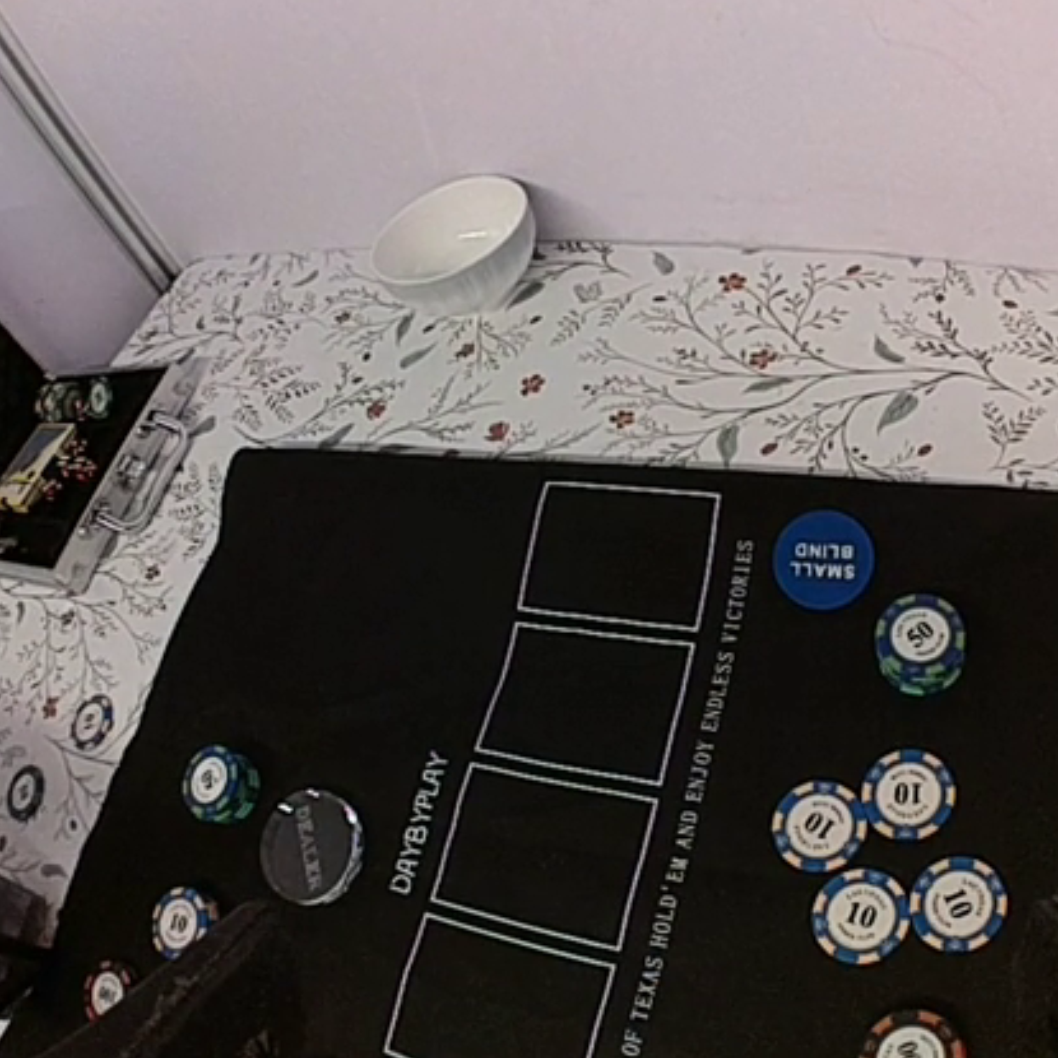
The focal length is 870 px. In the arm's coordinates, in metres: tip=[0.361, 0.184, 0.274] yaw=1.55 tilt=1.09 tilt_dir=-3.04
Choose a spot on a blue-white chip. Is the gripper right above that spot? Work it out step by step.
Blue-white chip: at (959, 898)
Spot straight below the gripper: (827, 1028)
Gap right in the image ≈ 0.058 m
Gap up in the image ≈ 0.046 m
Image right, in the arm's axes = (cos(yaw), sin(yaw)) = (cos(1.55), sin(1.55)) = (0.021, 1.000)
Image up, in the arm's axes = (-sin(yaw), cos(yaw)) = (-1.000, 0.021)
Move = gap right × image right + gap up × image up = 0.058 × (0.021, 1.000) + 0.046 × (-1.000, 0.021) = (-0.045, 0.059) m
Target = tip + move = (0.361, 0.184) + (-0.045, 0.059) = (0.316, 0.243) m
Length of the move = √((-0.045)² + 0.059²) = 0.074 m
Lined up (within 0.02 m)? 0.074 ≥ 0.02, so no
